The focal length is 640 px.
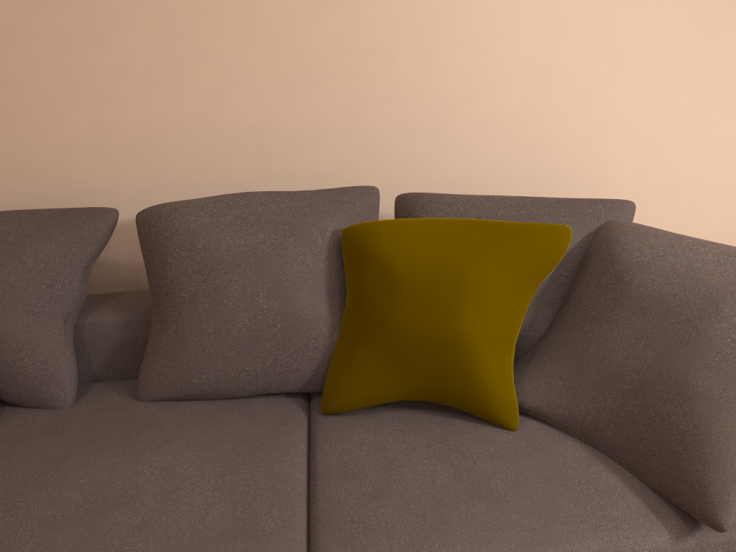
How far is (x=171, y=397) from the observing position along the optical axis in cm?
188

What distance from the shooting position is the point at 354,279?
1.78m

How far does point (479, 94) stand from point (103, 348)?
1.60 m

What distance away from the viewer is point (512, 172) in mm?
2487

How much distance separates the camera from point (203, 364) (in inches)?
72.4

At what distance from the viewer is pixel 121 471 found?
5.03 ft

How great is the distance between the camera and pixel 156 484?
1482 millimetres

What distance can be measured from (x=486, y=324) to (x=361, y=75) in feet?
3.82

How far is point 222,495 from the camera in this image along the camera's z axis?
4.74 feet

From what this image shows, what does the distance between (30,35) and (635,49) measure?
217 centimetres

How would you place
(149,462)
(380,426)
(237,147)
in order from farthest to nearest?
(237,147) → (380,426) → (149,462)

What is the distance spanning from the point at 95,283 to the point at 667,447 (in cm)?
207

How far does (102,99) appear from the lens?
228cm

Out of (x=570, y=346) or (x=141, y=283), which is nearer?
(x=570, y=346)

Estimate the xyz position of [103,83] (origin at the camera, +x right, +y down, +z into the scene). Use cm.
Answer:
(-94, -68, 226)

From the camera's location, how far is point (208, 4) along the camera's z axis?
2208 mm

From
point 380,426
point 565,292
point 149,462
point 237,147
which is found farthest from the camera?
point 237,147

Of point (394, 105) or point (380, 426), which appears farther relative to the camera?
point (394, 105)

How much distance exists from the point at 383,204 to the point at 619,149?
3.11ft

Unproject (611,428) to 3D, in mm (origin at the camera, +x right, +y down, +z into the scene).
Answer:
(562, 353, 1472)

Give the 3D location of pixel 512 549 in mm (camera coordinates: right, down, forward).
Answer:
(285, 541, 1261)

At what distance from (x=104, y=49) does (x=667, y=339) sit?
201 centimetres

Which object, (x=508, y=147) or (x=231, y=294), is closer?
(x=231, y=294)
